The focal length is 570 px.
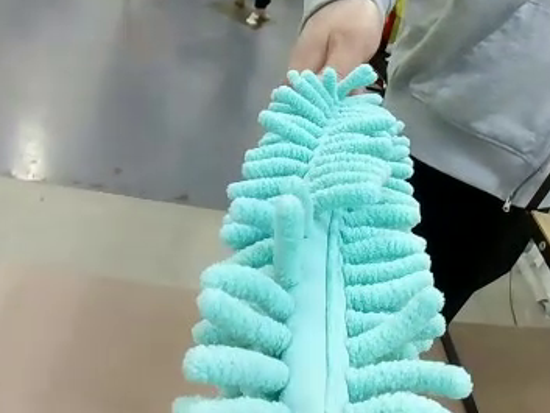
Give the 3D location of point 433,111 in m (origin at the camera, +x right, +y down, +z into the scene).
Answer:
(0.197, -0.117, 0.676)

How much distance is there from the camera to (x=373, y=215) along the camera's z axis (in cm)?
15.7

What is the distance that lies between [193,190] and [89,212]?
41.4cm

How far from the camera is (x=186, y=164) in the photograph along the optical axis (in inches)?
83.56

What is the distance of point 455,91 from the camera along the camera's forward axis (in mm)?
659

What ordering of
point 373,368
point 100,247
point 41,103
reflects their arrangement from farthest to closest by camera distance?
point 41,103 > point 100,247 > point 373,368

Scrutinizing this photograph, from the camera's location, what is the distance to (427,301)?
0.124m

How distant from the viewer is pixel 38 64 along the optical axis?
234.1 centimetres

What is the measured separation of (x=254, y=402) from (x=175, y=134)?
2.205 meters

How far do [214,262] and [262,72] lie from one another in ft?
4.813

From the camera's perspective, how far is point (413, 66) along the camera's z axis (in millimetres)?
664

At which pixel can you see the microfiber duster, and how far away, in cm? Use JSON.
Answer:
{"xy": [313, 317], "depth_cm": 12.2}

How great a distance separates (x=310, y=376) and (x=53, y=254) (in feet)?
5.227

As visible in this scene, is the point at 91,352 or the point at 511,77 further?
the point at 511,77

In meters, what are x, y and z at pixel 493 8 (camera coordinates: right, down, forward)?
(0.254, -0.229, 0.598)

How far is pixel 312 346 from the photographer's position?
0.114 meters

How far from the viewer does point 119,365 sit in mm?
393

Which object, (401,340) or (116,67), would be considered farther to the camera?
(116,67)
